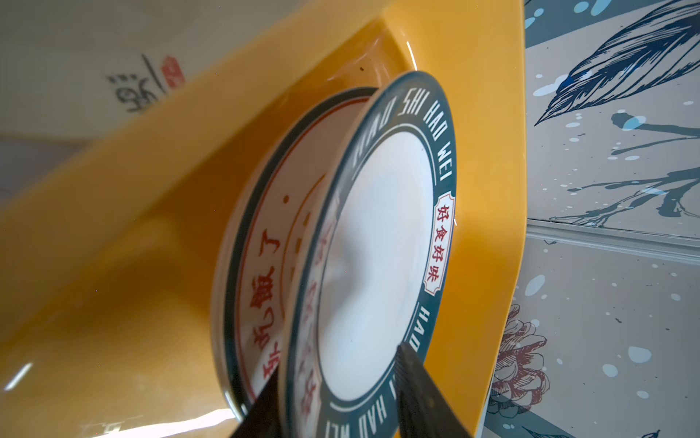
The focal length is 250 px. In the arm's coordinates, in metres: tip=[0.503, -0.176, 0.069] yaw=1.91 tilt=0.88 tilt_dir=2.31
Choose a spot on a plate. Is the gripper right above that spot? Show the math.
Plate: at (368, 281)
Going straight down, the gripper lands at: (315, 336)
Gap right in the picture ~ 0.040 m
Gap up in the picture ~ 0.009 m
Picture right, in the arm's axes = (cos(yaw), sin(yaw)) = (cos(1.91), sin(1.91)) = (-0.333, 0.943)
Picture up, in the arm's axes = (-sin(yaw), cos(yaw)) = (-0.943, -0.333)
Move = gap right * picture right + gap up * picture up = 0.040 * (-0.333, 0.943) + 0.009 * (-0.943, -0.333) = (-0.022, 0.035) m
Goal = tip + move = (0.503, -0.176) + (-0.022, 0.035) = (0.481, -0.141) m
Distance to move = sqrt((-0.022)**2 + 0.035**2) = 0.041 m
Lined up (within 0.02 m)? 0.041 >= 0.02, so no
